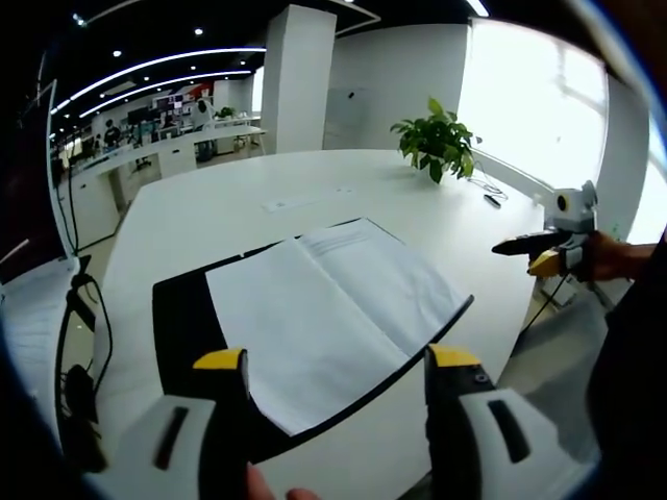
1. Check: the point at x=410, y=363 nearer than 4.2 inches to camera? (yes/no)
No.
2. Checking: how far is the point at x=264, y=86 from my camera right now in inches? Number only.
90.9
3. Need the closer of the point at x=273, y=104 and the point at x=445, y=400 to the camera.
point at x=445, y=400
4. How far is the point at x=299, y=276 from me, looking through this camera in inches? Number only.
13.6
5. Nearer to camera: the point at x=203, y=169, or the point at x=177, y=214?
point at x=177, y=214
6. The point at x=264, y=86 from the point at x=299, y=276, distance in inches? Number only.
125.0
